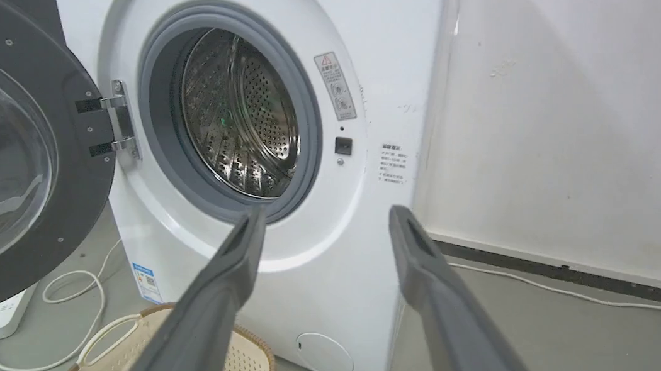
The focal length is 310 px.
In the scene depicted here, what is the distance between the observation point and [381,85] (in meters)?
0.34

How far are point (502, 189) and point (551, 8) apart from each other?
0.43 metres

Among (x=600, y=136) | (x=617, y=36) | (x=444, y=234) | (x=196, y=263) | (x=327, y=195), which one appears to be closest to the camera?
(x=327, y=195)

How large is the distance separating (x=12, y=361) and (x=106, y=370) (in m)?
0.34

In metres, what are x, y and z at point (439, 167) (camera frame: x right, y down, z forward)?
(0.304, -0.051, 0.880)

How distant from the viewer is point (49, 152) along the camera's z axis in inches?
17.26

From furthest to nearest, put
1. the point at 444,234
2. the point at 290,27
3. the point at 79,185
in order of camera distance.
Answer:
the point at 444,234 → the point at 79,185 → the point at 290,27

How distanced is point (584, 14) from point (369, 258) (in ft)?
2.30

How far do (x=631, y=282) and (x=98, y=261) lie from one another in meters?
1.52

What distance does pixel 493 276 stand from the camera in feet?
2.91

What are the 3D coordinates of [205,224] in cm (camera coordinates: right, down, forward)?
(-23.2, 7.1, 56.2)

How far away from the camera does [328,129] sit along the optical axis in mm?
399

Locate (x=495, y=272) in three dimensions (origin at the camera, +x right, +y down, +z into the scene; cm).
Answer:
(47.6, 25.2, 89.1)

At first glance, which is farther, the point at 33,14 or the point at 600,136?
the point at 600,136

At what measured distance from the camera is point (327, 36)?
35.5 cm

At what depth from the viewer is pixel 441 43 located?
1.019 ft

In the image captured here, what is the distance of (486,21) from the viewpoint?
0.72 m

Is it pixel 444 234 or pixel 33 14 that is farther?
pixel 444 234

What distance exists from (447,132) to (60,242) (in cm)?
87.2

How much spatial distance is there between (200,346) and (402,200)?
0.33 meters

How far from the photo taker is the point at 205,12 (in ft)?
1.33

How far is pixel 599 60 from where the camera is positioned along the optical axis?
669 millimetres
